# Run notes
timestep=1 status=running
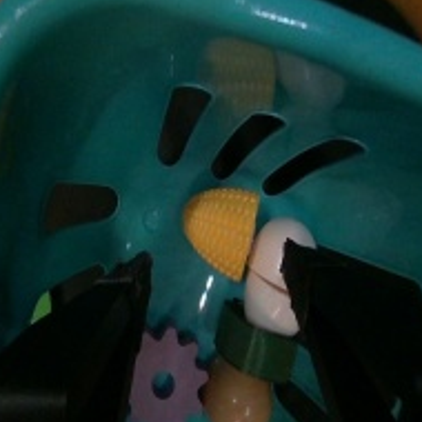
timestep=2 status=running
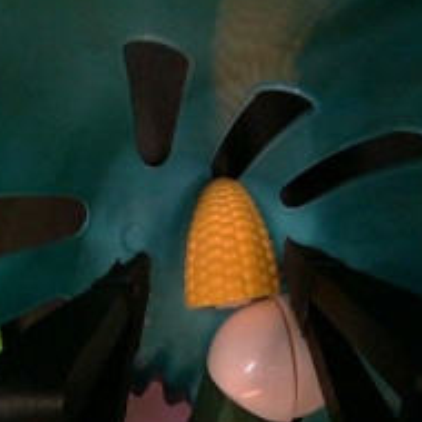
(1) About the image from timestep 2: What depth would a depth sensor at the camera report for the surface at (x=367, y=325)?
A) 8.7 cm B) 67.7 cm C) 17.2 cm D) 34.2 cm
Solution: A) 8.7 cm
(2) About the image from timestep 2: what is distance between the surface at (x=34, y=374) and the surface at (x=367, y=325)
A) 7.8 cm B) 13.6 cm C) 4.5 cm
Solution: A) 7.8 cm
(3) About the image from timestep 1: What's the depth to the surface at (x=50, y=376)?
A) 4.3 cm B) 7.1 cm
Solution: B) 7.1 cm
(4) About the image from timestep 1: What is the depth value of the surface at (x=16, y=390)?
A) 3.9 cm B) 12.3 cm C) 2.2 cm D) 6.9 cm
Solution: D) 6.9 cm
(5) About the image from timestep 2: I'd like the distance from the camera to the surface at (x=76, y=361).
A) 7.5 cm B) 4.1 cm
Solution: A) 7.5 cm
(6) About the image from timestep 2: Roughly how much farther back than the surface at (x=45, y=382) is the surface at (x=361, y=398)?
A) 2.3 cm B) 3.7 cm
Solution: B) 3.7 cm
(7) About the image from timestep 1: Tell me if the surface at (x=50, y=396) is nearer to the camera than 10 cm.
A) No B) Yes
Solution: B) Yes
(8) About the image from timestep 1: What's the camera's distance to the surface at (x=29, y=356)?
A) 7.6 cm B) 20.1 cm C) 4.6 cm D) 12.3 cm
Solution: A) 7.6 cm
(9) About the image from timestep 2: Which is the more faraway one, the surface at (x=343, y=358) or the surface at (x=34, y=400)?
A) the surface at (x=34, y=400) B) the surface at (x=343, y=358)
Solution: B) the surface at (x=343, y=358)
